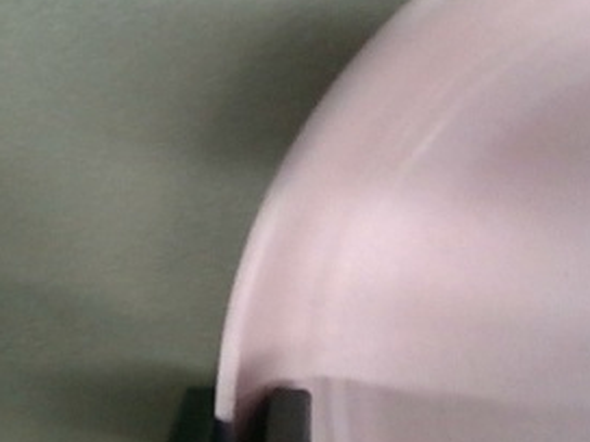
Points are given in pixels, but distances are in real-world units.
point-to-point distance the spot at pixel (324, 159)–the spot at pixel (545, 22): 5 centimetres.
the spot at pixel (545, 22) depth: 14 centimetres.
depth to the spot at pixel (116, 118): 16 centimetres.
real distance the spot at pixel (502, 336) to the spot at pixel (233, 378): 5 centimetres.
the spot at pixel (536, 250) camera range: 16 centimetres.
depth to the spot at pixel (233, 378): 15 centimetres.
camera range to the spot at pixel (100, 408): 18 centimetres.
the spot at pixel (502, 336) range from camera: 16 centimetres.
